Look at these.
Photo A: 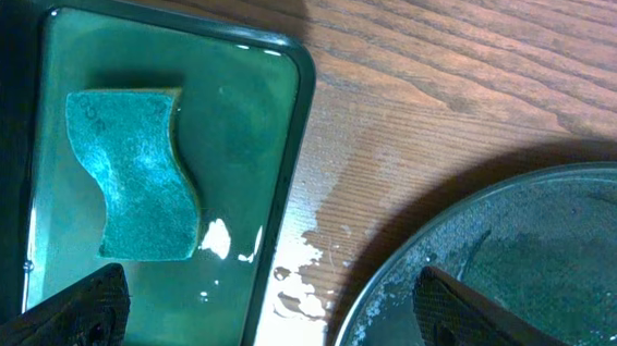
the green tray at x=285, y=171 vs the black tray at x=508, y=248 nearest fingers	green tray
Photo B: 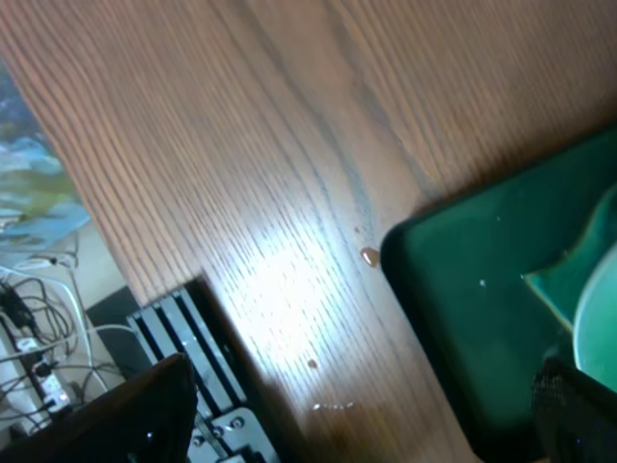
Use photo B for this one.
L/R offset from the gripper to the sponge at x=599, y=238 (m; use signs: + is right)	0.156
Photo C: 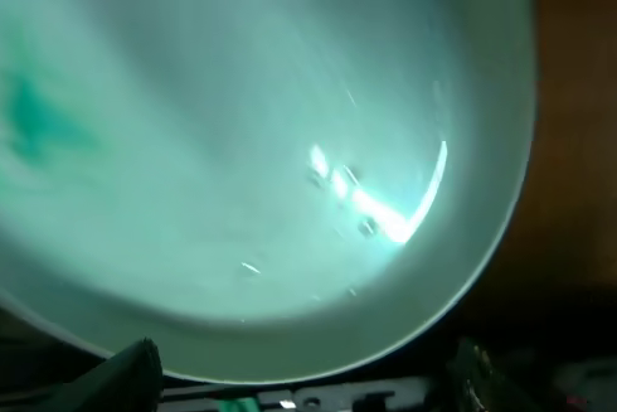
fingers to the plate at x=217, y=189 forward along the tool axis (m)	0.062
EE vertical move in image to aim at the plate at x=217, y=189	up
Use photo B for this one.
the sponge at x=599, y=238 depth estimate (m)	0.274
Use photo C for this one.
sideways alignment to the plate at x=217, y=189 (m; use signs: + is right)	-0.029
